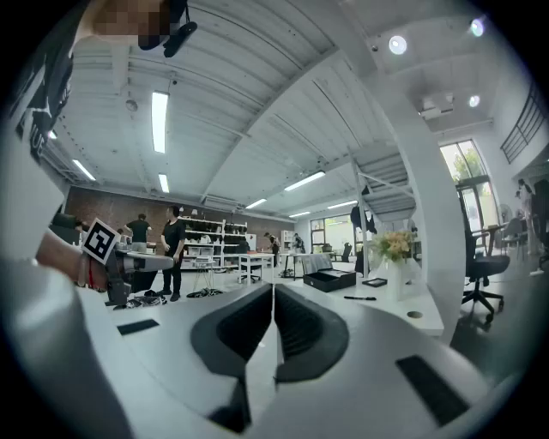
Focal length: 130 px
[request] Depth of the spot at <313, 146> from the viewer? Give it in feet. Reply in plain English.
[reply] Looks like 7.8 feet.
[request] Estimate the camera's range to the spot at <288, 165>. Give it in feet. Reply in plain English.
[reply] That's 10.1 feet.
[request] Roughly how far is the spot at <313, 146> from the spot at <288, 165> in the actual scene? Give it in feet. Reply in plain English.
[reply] I get 2.8 feet.
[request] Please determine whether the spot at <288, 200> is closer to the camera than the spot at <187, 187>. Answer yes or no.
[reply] no
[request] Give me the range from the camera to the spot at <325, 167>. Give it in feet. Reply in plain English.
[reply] Depth: 9.7 feet.
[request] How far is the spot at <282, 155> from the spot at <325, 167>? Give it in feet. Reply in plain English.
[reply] Around 3.6 feet, point to point.
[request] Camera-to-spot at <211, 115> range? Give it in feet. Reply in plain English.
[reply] Maybe 5.2 feet.
